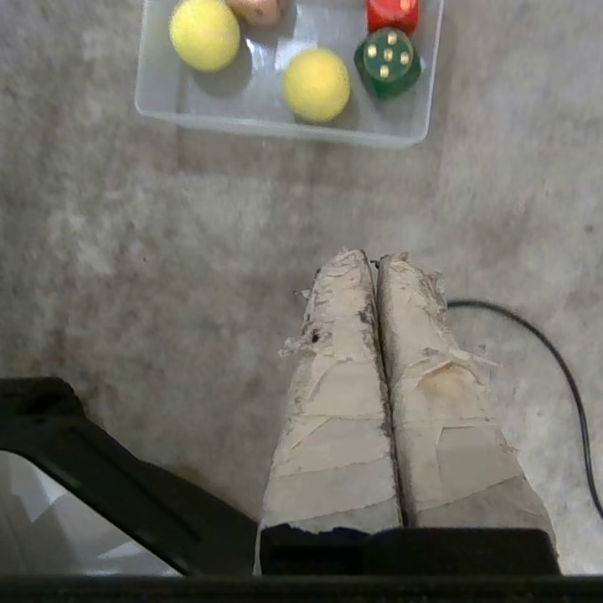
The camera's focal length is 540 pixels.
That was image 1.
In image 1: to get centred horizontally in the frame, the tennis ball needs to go right.
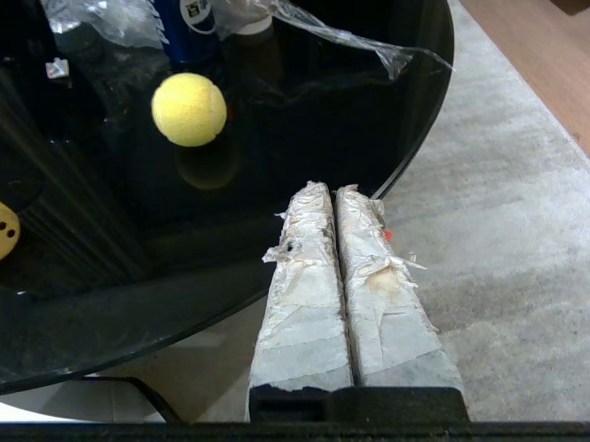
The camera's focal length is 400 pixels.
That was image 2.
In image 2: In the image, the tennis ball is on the left.
